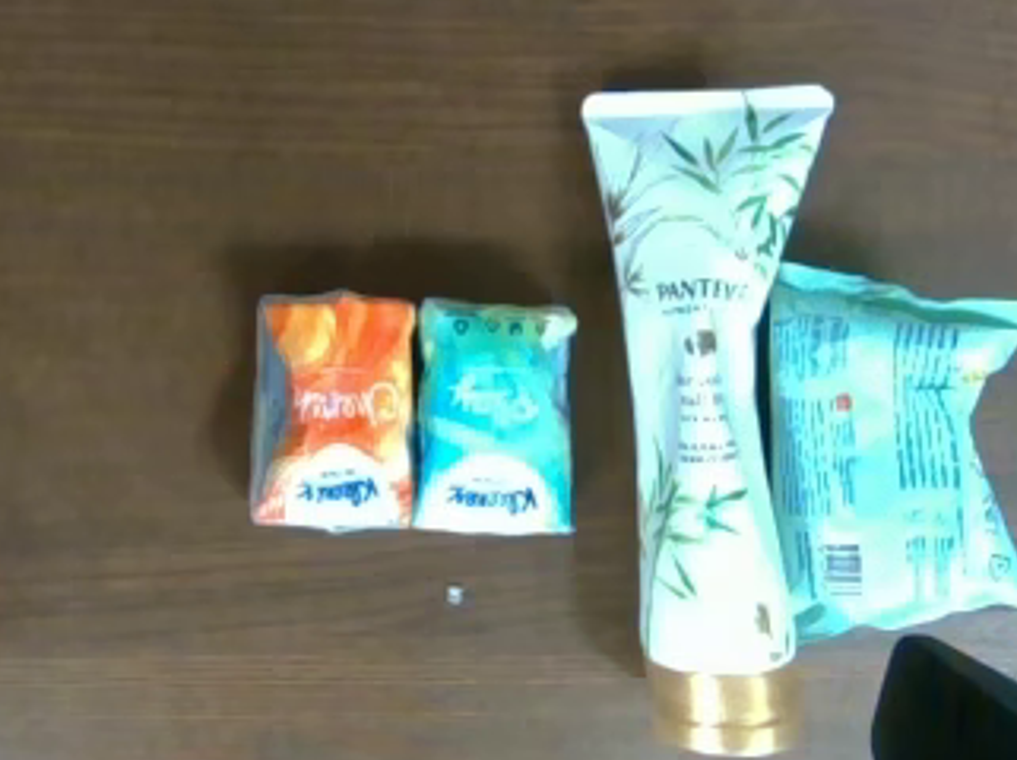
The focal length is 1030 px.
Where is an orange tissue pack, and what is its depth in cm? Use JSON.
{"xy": [334, 397], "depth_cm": 32.7}
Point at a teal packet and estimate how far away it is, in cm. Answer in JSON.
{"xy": [495, 349], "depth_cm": 32.5}
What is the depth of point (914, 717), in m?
0.090
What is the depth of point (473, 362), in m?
0.325
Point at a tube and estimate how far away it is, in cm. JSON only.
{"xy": [701, 150], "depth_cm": 32.2}
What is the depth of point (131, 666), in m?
0.359
